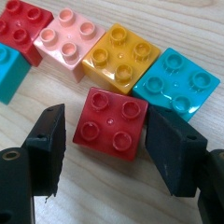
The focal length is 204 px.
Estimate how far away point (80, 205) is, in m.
0.11
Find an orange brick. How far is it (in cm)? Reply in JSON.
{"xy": [121, 56], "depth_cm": 11.1}
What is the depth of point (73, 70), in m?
0.12
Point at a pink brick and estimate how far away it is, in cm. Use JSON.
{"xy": [70, 39], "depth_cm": 11.8}
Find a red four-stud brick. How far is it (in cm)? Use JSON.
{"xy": [110, 123], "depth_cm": 10.2}
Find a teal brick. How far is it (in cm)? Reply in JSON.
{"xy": [175, 84], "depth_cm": 10.3}
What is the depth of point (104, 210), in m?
0.11
